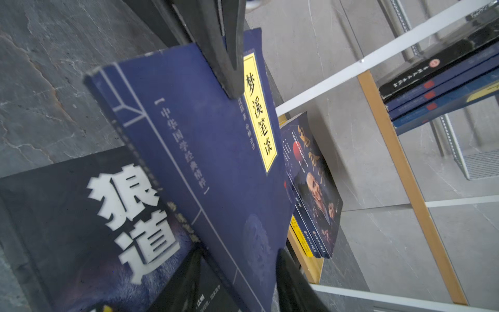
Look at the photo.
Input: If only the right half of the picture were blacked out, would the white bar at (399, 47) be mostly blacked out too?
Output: yes
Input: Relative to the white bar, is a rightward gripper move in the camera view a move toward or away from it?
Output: toward
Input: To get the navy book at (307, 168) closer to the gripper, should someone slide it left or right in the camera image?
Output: left
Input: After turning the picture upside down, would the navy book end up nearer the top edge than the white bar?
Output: yes
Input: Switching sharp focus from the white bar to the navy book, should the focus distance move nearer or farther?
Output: farther
